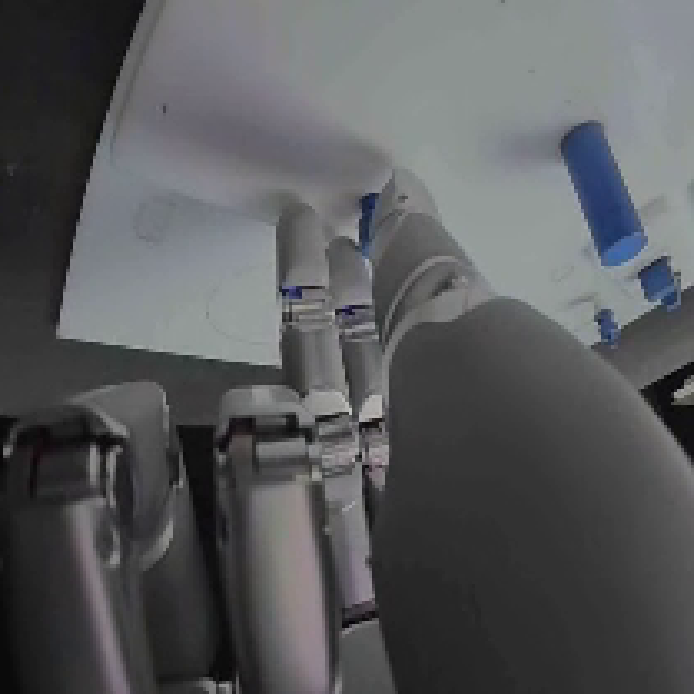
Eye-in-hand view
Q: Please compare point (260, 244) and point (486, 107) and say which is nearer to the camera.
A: point (486, 107)
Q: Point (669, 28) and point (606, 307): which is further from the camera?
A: point (606, 307)
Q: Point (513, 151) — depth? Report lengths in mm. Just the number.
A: 137
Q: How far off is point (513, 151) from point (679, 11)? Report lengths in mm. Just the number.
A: 68
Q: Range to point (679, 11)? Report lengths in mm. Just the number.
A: 97
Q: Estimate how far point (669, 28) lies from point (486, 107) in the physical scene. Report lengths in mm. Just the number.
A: 66
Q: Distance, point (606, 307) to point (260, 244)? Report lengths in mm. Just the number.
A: 250
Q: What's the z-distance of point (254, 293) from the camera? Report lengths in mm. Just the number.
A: 193
